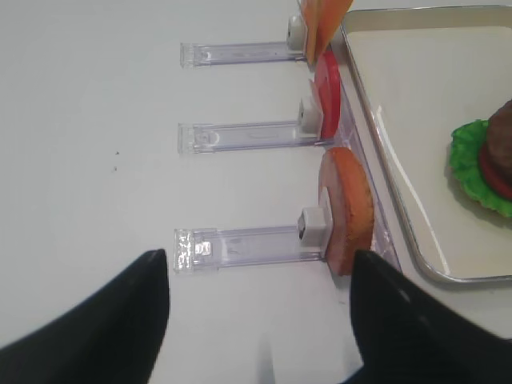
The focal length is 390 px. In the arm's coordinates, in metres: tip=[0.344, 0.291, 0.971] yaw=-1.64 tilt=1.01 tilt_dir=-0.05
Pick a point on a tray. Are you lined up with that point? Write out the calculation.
Tray: at (430, 68)
Going straight down, the gripper lands at: (267, 377)
Offset right in the picture ≈ 0.196 m
Offset up in the picture ≈ 0.312 m
Picture right, in the arm's axes = (cos(yaw), sin(yaw)) = (cos(-1.64), sin(-1.64)) = (-0.069, -0.998)
Picture up, in the arm's axes = (-sin(yaw), cos(yaw)) = (0.998, -0.069)
Move = offset right × picture right + offset up × picture up = 0.196 × (-0.069, -0.998) + 0.312 × (0.998, -0.069) = (0.298, -0.217) m
Target = tip + move = (0.344, 0.291) + (0.298, -0.217) = (0.642, 0.074) m
Distance to move = √(0.298² + (-0.217)²) = 0.369 m
Lined up (within 0.02 m)? 0.369 ≥ 0.02, so no
